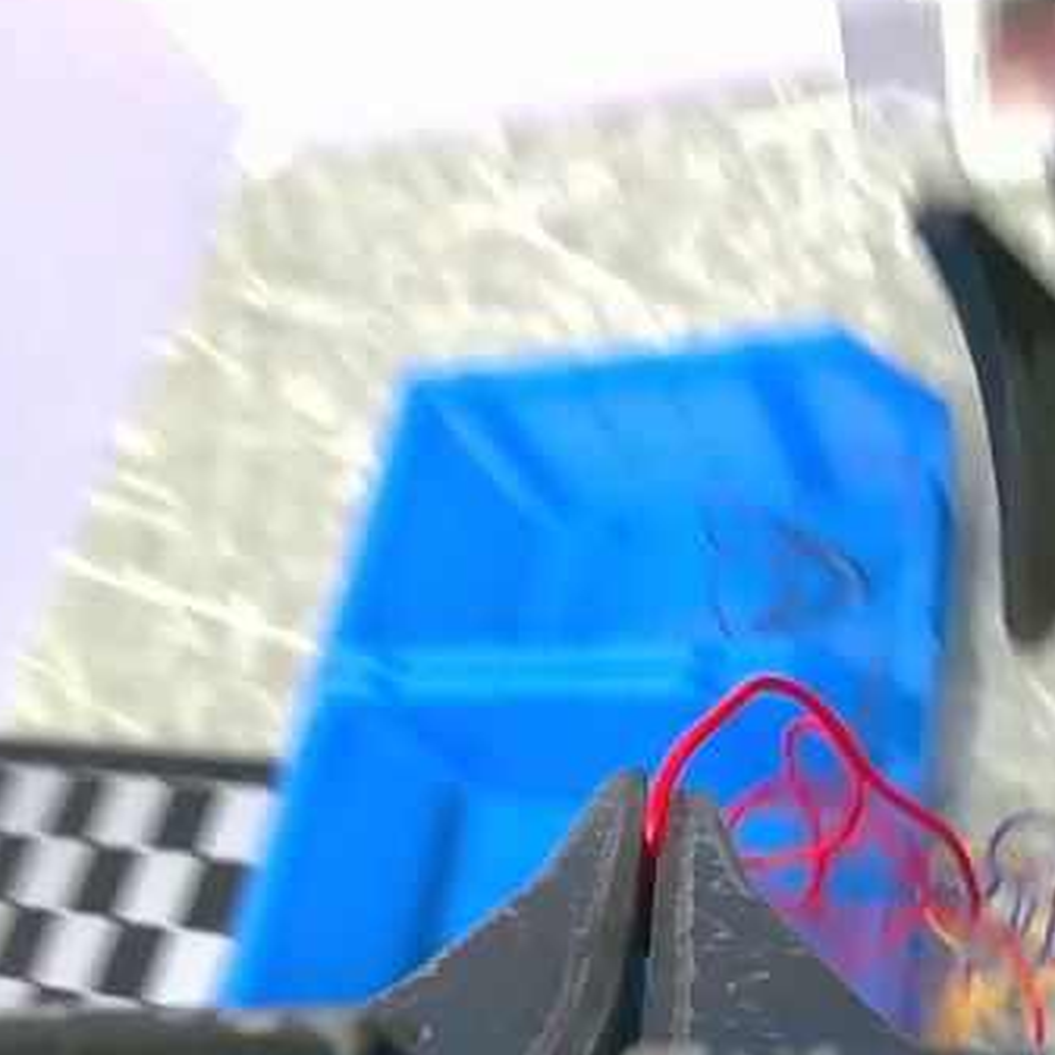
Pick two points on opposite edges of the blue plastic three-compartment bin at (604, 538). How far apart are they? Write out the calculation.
True span ≈ 25.6 cm
Edges: (306, 696), (946, 623)
Apparent span = √((946 − 306)² + (696 − 623)²) = 644 px
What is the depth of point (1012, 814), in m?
0.492
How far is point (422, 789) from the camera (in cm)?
54.1
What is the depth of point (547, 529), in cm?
62.9
